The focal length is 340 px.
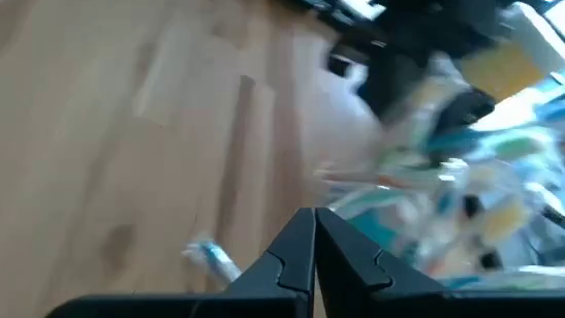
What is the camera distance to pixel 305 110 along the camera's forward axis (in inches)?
16.51

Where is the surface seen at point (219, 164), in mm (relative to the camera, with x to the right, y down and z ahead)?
(-57, 5, 307)

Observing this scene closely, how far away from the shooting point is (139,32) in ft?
1.077

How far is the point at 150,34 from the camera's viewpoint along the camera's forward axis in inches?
13.20

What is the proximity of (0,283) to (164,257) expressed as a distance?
91 mm

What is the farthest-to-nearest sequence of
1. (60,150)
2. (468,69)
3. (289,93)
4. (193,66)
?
(468,69), (289,93), (193,66), (60,150)

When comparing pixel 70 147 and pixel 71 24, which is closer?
pixel 70 147

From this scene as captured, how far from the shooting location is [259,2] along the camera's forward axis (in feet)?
1.574

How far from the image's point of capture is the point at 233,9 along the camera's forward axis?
437 mm

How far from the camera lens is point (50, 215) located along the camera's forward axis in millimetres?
213

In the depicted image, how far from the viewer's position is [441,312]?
0.036m

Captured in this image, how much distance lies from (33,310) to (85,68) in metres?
0.185

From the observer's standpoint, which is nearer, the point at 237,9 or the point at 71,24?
the point at 71,24

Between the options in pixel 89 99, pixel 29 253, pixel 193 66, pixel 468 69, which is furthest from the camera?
pixel 468 69

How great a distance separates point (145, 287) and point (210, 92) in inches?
7.72

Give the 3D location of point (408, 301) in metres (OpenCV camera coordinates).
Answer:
(0.017, 0.019, 0.044)

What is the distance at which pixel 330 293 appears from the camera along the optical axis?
0.276 feet

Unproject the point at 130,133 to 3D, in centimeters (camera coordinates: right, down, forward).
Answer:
(-12.3, -2.0, 27.1)

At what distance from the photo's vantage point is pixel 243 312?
34 millimetres

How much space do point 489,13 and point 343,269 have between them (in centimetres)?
31.1

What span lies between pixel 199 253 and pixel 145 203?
0.056 meters

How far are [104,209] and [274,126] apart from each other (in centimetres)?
19.5

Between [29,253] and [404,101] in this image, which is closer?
[29,253]
